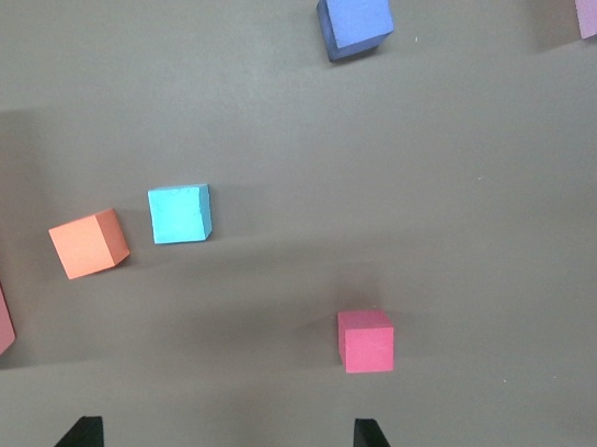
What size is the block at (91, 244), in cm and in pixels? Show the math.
Actual size ≈ 7.7 cm
Endpoints: (58, 256), (121, 234)
Size in pixels = √((121 − 58)² + (256 − 234)²) = 67 px
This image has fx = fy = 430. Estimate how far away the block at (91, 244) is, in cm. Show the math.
Depth = focal length × actual size / size in pixels = 430 × 7.7 / 67 = 49.4 cm
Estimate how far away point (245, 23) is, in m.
0.48
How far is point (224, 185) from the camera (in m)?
0.53
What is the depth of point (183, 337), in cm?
58.3
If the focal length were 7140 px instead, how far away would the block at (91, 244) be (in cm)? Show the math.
Depth = focal length × actual size / size in pixels = 7140 × 7.7 / 67 = 820.6 cm
